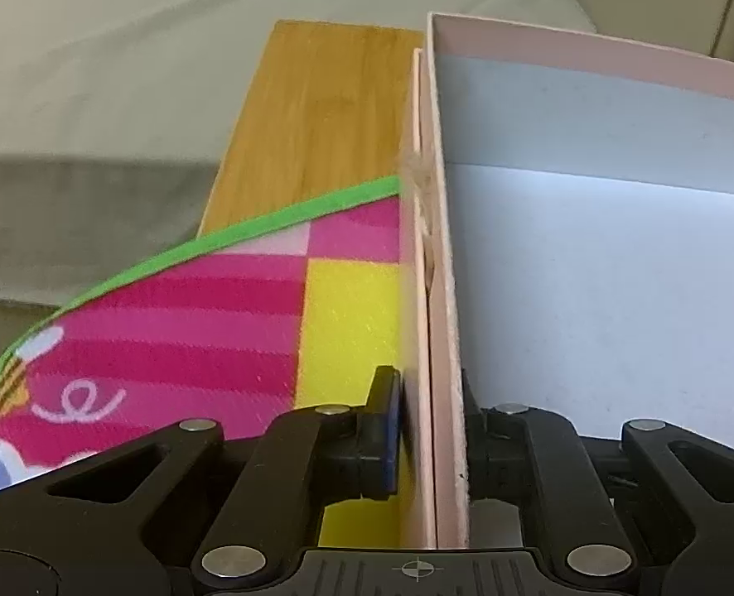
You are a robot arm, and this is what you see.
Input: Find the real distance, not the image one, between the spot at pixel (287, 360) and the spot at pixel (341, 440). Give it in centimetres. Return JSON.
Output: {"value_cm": 9.0}
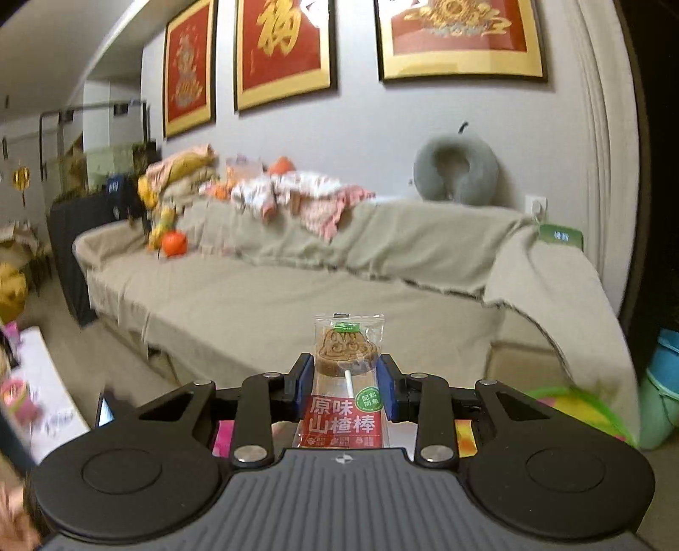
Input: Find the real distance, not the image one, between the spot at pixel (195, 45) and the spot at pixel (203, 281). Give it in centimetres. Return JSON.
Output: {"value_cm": 180.9}
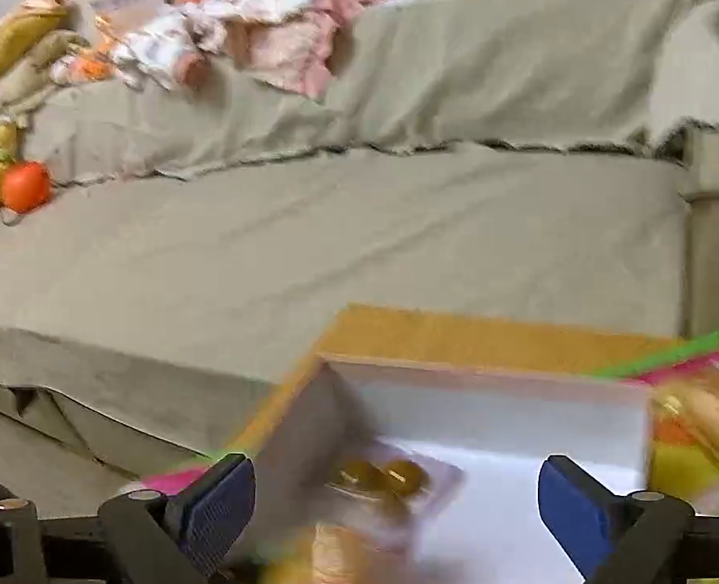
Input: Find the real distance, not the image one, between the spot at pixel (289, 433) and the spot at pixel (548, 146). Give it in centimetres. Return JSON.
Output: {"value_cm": 82.1}
